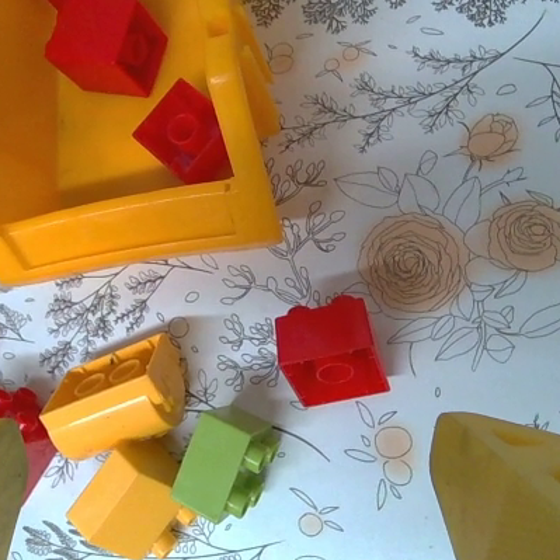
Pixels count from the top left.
Would a person facing the camera see the lime green brick near (232,449) to the left of the red square plastic brick near (327,355)?
Answer:
no
If this camera image were flipped horizontally twice, which side of the red square plastic brick near (327,355) would the lime green brick near (232,449) be on: left or right?
Answer:
left
